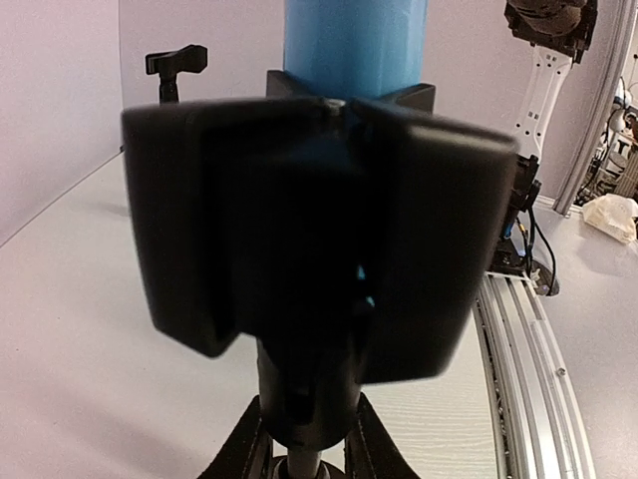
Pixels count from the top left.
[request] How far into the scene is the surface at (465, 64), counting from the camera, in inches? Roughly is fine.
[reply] 22 inches.
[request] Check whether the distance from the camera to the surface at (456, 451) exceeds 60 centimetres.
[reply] No.
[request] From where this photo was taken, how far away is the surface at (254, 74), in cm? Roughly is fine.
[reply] 62 centimetres.
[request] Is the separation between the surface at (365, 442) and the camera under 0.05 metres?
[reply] No.
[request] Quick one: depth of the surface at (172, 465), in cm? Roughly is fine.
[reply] 22 centimetres.
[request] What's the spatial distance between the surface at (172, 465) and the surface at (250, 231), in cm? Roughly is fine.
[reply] 27 centimetres.
